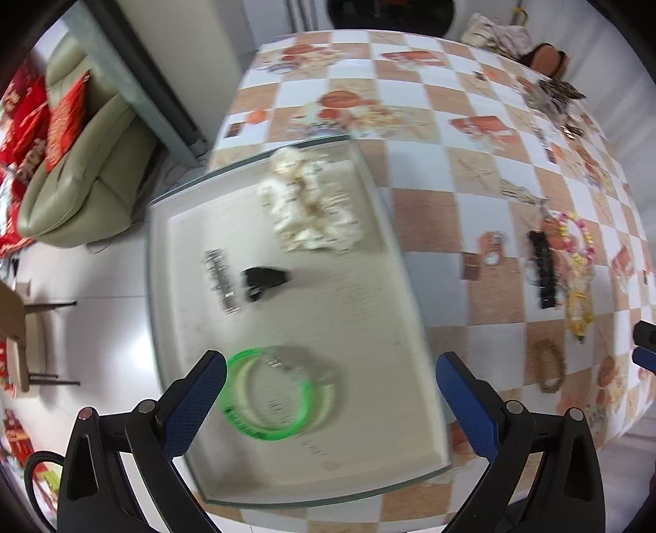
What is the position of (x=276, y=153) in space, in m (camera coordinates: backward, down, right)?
(-0.186, -0.104, -0.045)

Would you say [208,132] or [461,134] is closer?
[461,134]

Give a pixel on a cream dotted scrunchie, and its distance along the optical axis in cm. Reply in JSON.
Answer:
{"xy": [311, 213], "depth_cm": 18.5}

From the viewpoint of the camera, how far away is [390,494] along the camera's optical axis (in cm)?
16.1

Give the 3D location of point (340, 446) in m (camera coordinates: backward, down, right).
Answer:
(-0.175, 0.136, 0.008)

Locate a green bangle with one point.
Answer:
(267, 393)

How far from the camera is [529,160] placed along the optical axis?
0.737 ft

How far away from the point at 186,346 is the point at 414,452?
223mm

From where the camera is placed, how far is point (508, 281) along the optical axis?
0.649ft

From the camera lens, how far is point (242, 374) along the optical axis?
7.50 inches

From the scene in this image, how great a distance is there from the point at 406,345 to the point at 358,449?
96 mm

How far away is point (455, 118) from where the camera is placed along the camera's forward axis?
0.794ft

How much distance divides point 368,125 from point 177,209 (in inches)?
8.98

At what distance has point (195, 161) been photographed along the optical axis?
89.4 centimetres

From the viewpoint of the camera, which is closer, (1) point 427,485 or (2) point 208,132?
(1) point 427,485

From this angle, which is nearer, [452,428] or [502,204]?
[452,428]

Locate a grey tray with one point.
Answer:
(414, 295)

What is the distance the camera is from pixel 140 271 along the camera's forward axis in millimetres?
851

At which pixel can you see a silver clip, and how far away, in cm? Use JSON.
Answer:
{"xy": [219, 281], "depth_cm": 20.7}

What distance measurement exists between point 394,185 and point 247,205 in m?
0.14

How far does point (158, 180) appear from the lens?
36.89 inches
